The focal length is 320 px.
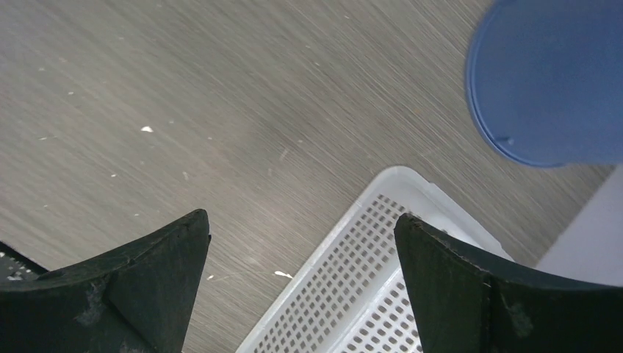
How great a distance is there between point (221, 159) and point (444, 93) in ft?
0.933

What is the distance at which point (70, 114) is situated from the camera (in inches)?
13.15

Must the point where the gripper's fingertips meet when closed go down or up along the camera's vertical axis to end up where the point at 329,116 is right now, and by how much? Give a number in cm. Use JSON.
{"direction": "up", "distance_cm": 9.4}

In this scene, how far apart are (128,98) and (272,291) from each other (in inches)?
10.89

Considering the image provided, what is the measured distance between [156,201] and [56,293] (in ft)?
1.066

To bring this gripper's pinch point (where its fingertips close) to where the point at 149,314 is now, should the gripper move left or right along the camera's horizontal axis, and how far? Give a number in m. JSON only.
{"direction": "left", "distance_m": 0.044}

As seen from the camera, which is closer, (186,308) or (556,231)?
(186,308)

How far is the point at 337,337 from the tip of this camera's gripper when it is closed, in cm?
20.8

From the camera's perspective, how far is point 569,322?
0.174 feet

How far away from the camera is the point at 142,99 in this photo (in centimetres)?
34.3

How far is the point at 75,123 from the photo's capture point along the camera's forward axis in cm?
33.6

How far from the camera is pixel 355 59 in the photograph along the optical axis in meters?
0.374

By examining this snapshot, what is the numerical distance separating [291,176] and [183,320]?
10.56 inches

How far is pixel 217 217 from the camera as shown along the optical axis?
37.2cm

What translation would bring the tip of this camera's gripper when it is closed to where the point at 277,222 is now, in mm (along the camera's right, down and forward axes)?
(-34, 32, 234)

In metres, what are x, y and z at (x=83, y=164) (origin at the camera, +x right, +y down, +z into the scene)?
(-0.244, -0.018, 0.342)

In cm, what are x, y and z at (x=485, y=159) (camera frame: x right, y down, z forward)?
(23.5, -2.8, 41.6)

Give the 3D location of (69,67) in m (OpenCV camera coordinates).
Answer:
(-0.249, -0.118, 0.328)

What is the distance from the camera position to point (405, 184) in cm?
39.1

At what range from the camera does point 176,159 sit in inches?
14.04

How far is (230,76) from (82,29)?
15.5 centimetres

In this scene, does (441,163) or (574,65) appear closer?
(574,65)

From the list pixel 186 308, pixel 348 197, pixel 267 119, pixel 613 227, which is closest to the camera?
pixel 186 308

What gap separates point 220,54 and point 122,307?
1.063 ft

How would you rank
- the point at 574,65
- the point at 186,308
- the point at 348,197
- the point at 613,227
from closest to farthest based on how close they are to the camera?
the point at 186,308
the point at 574,65
the point at 348,197
the point at 613,227

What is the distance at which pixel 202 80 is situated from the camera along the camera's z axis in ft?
1.151

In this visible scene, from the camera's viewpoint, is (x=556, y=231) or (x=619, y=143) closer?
(x=619, y=143)
